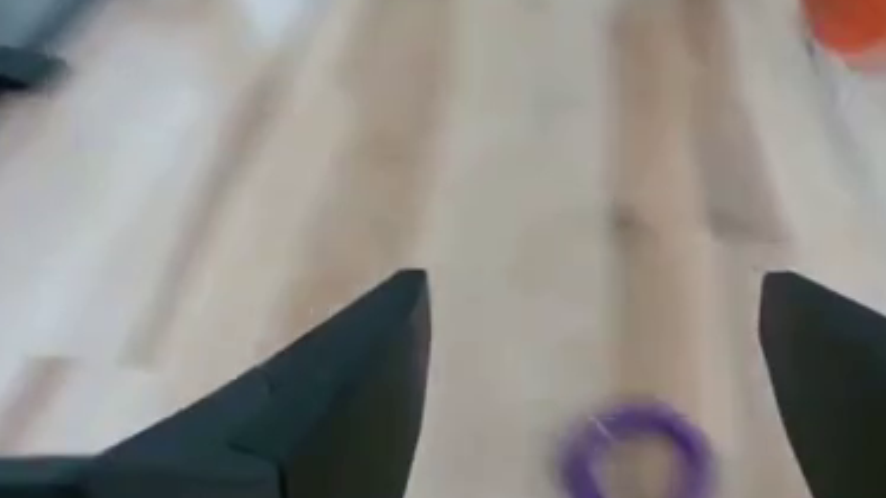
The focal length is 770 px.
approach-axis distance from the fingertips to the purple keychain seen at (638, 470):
11.4 cm
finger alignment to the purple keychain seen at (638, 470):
right: 2.8 cm, down: 13.5 cm
